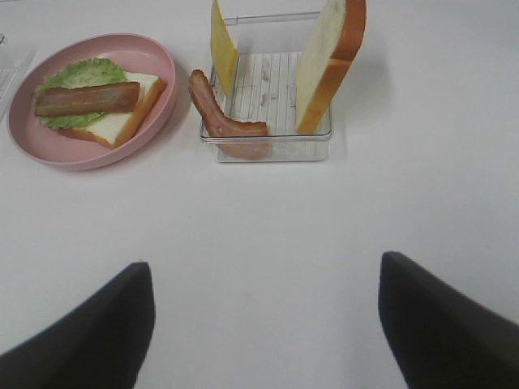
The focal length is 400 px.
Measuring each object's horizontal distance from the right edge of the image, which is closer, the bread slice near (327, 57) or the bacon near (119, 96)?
The bread slice.
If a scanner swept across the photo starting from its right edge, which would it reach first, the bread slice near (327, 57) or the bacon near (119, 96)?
The bread slice.
